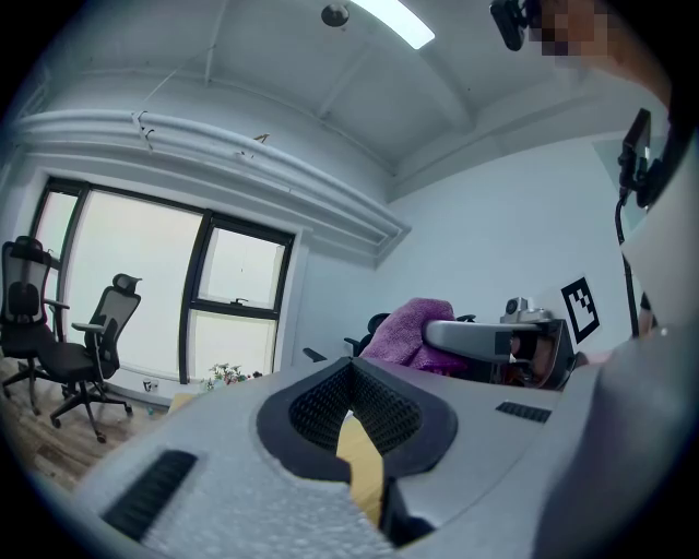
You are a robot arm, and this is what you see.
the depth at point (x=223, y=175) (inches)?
about 43.6 in
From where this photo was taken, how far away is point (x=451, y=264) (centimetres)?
about 132.0 cm
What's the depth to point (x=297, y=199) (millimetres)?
about 1480 mm
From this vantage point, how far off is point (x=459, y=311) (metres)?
about 1.188 m
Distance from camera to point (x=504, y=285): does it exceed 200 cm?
no
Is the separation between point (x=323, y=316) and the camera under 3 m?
yes
